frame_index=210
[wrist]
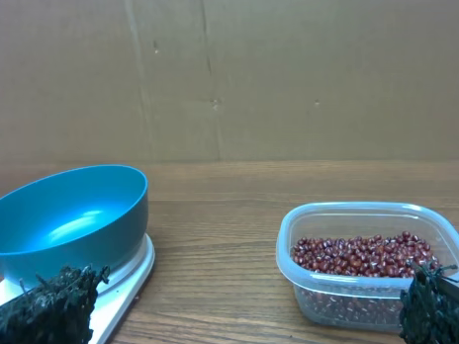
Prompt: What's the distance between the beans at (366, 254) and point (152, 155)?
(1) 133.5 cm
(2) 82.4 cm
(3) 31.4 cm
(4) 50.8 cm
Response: (4)

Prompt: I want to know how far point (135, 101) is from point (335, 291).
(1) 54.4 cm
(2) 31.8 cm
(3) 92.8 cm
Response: (1)

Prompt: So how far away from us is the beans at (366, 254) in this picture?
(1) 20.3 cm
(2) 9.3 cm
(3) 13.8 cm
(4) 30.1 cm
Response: (4)

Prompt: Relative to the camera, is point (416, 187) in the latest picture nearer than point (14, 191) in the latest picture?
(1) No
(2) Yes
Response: (1)

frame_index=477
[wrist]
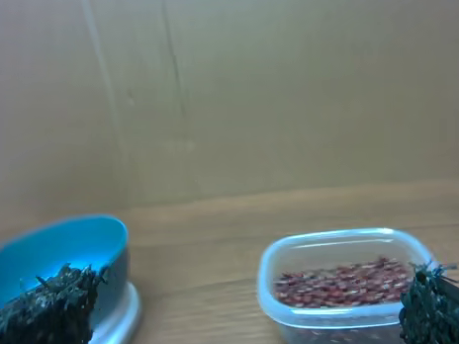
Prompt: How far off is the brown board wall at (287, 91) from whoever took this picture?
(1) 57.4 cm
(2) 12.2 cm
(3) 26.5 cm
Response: (1)

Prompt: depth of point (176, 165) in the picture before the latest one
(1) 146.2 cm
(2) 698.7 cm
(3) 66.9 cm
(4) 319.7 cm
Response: (3)

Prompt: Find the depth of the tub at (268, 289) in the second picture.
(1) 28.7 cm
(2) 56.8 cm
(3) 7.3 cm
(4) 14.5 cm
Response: (1)

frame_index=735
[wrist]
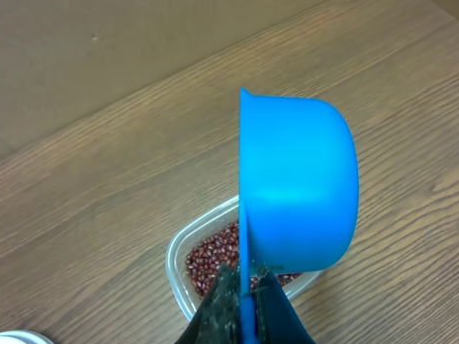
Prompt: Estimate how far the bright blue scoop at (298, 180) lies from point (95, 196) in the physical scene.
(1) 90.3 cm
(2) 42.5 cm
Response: (2)

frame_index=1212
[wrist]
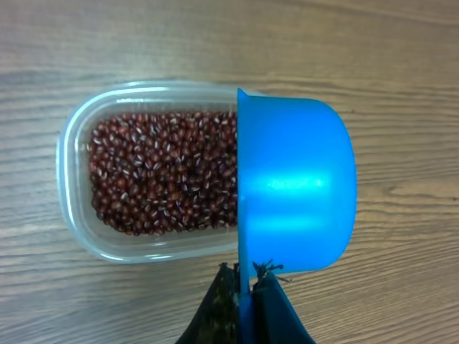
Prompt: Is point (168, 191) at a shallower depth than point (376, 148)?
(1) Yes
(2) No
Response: (1)

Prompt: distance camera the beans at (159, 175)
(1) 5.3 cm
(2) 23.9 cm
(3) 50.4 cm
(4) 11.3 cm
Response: (2)

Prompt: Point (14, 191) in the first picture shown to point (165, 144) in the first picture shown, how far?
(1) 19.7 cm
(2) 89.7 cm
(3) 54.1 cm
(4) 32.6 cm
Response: (4)

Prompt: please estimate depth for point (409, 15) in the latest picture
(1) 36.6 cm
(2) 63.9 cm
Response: (1)

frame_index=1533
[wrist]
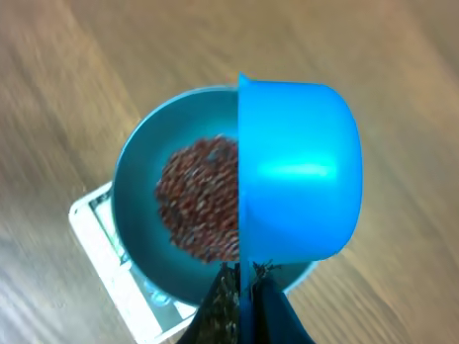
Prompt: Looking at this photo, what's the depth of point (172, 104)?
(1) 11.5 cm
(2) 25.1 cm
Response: (2)

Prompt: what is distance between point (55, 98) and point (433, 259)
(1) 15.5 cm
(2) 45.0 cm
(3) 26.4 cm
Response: (2)

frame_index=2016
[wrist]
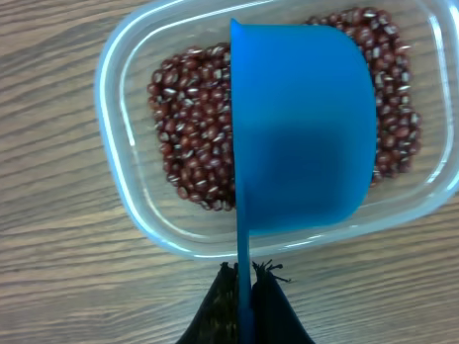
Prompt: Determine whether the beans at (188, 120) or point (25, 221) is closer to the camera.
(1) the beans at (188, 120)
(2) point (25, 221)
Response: (1)

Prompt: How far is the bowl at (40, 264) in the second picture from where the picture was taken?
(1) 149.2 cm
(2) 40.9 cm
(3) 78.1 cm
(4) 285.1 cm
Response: (2)

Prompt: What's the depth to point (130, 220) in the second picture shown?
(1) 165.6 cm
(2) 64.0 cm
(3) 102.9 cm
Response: (2)

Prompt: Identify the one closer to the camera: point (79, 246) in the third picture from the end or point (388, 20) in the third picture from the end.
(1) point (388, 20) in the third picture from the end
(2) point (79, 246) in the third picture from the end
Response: (2)

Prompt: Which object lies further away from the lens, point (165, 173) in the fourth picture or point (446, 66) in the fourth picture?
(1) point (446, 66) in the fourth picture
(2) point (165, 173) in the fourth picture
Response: (1)

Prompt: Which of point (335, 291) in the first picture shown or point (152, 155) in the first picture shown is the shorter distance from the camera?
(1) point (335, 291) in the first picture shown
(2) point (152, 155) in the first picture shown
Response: (1)

